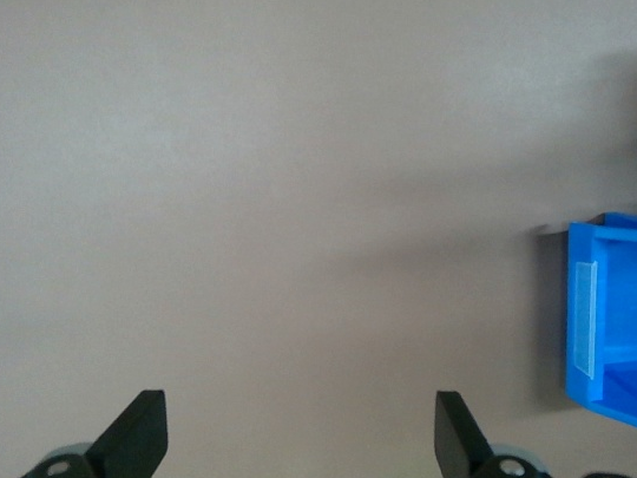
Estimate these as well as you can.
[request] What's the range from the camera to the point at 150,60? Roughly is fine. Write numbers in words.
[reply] Five hundred fifty-seven millimetres.
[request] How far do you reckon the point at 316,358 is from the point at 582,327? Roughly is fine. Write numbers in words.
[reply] Three hundred forty-nine millimetres.
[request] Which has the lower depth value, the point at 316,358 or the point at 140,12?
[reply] The point at 140,12.
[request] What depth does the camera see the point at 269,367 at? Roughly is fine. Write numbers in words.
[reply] Six hundred thirty millimetres.
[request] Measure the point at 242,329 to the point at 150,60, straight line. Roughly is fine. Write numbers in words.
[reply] Three hundred fifty-eight millimetres.
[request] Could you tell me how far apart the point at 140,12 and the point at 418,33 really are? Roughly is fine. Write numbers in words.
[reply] Three hundred thirty-two millimetres.
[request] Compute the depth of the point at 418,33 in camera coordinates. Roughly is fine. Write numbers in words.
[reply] Five hundred fifty-eight millimetres.
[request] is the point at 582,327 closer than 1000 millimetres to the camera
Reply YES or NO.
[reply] YES.
